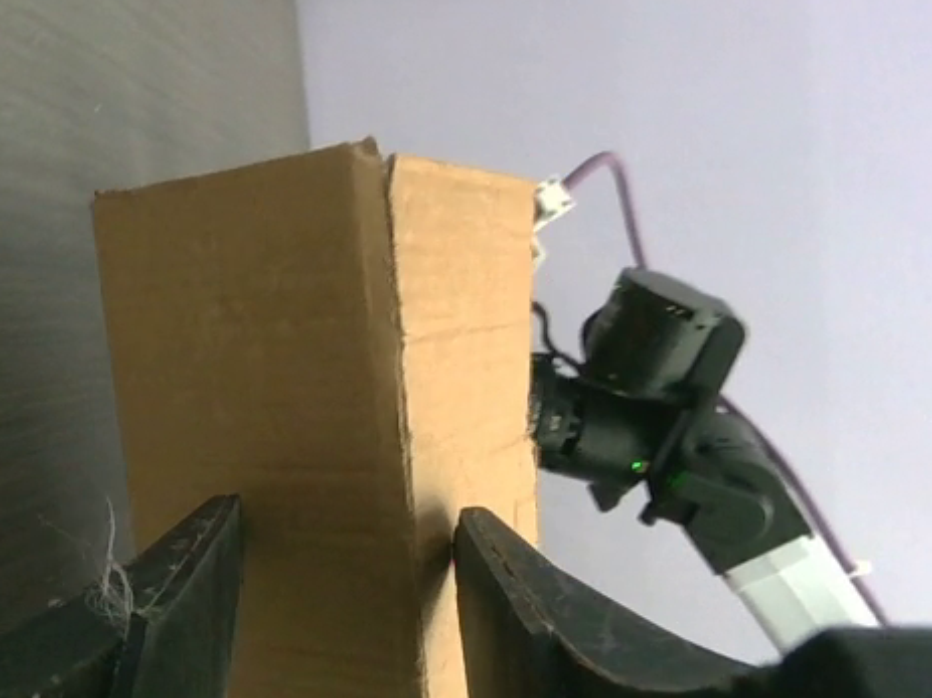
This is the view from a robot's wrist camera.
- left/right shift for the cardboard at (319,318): left by 0.4 centimeters
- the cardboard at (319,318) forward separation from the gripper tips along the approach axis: 2.2 centimeters
